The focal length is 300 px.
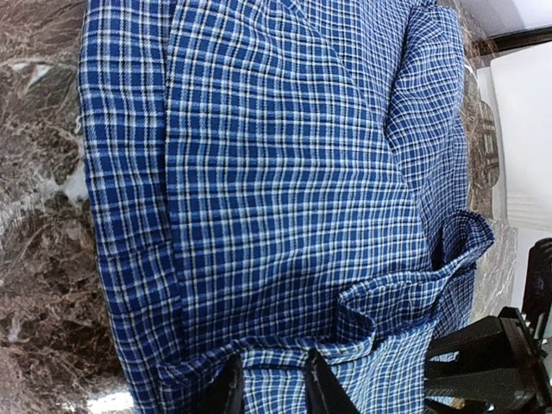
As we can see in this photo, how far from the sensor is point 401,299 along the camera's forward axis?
0.453 ft

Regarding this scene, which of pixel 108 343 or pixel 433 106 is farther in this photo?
pixel 433 106

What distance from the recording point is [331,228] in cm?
12.5

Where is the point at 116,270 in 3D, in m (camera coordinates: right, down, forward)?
(-0.046, 0.019, 0.080)

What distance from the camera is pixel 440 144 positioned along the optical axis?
172 millimetres

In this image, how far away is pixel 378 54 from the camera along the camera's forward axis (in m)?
0.156

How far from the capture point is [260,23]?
103 mm

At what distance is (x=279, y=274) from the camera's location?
0.371ft

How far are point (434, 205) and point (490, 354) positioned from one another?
0.399 feet

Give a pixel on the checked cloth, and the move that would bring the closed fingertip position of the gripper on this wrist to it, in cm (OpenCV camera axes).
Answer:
(285,172), offset (0.4, -6.7, 1.9)

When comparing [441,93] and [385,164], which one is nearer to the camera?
[385,164]

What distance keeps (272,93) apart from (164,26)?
4.9 cm

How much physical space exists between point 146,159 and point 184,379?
7.5 centimetres

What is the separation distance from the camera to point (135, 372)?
0.083m

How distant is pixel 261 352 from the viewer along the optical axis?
98 millimetres

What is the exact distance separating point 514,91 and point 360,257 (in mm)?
338

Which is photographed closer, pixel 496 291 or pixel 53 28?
pixel 53 28

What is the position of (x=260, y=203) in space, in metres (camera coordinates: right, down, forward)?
(-0.003, -0.002, 0.108)
